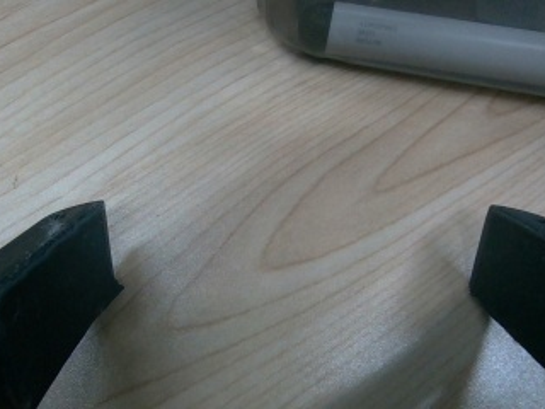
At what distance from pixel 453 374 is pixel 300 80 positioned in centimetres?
9.7

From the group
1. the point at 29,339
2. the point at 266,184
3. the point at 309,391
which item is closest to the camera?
the point at 29,339

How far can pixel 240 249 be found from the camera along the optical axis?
102 millimetres

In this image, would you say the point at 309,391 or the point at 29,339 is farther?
the point at 309,391

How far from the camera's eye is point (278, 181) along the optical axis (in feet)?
0.364

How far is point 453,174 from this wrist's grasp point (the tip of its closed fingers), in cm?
5.3

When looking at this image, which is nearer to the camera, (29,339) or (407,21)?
(29,339)

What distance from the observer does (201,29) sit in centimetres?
13.5

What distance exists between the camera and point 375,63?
12.4 cm

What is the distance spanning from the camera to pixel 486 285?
8.4 cm

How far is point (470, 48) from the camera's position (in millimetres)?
113

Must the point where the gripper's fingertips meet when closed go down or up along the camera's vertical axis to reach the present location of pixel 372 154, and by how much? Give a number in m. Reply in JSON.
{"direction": "up", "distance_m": 0.023}

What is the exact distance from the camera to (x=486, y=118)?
0.405ft

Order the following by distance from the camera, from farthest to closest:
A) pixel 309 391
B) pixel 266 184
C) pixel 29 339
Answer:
pixel 266 184 > pixel 309 391 > pixel 29 339

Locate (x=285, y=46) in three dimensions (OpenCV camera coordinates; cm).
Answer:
(0.4, -5.7, 13.4)

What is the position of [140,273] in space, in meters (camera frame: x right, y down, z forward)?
(-0.036, 0.019, 0.098)

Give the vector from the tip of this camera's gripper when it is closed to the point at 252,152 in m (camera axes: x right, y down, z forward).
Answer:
(-0.011, -0.024, 0.001)

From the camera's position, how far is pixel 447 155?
117mm

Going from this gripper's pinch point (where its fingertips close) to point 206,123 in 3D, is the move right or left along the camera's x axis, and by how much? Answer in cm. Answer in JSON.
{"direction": "left", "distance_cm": 2.6}

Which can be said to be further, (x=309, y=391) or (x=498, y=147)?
(x=498, y=147)

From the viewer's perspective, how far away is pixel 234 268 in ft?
0.328

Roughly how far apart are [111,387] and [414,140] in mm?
110

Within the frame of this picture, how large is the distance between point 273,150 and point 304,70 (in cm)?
3.4

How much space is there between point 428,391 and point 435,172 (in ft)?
0.200

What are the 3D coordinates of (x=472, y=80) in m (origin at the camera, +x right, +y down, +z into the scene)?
(0.065, -0.040, 0.123)

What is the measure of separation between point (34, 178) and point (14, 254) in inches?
2.28
